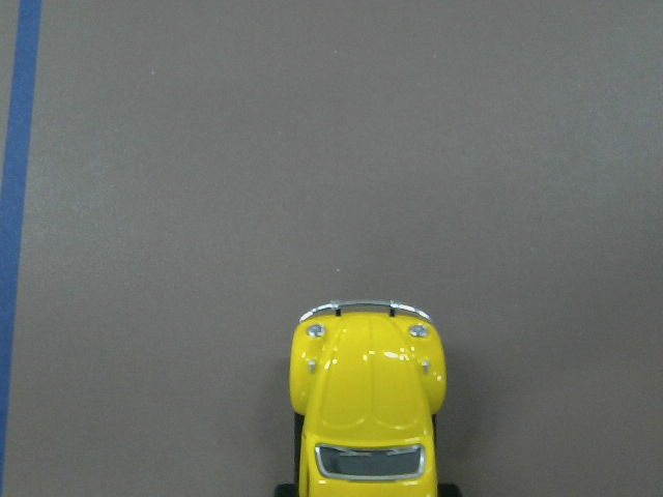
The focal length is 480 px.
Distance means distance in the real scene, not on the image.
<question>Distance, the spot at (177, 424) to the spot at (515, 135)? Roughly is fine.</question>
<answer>About 0.18 metres</answer>
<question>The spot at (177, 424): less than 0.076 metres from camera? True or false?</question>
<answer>False</answer>
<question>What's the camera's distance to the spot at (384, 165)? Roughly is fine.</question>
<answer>About 0.20 metres</answer>
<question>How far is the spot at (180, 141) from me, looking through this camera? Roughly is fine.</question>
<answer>About 0.20 metres</answer>
